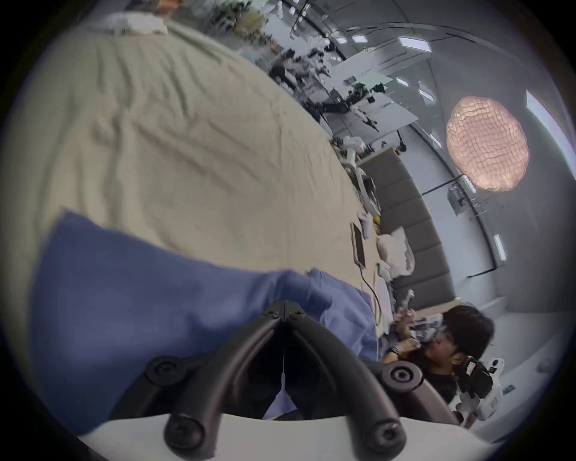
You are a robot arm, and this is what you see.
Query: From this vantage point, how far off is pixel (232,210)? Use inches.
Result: Somewhere near 7.1 inches.
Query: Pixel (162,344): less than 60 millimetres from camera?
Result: Nope.
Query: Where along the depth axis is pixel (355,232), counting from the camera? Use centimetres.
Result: Estimated at 51.8 centimetres.
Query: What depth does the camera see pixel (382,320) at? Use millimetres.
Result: 500 millimetres or so.
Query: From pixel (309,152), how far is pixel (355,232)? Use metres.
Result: 0.290 metres
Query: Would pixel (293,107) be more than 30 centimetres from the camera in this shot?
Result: Yep.
